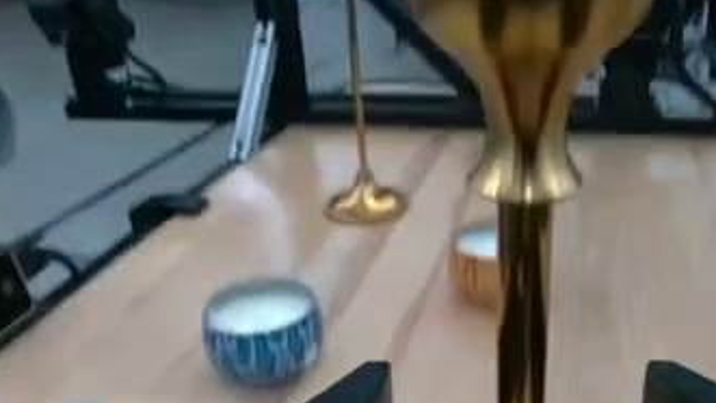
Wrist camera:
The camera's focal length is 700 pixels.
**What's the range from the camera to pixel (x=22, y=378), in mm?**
396

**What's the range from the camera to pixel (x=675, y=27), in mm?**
650

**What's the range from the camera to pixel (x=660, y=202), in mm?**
530

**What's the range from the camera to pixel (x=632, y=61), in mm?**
674

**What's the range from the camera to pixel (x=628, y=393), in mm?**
329

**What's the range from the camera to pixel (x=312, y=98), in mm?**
823

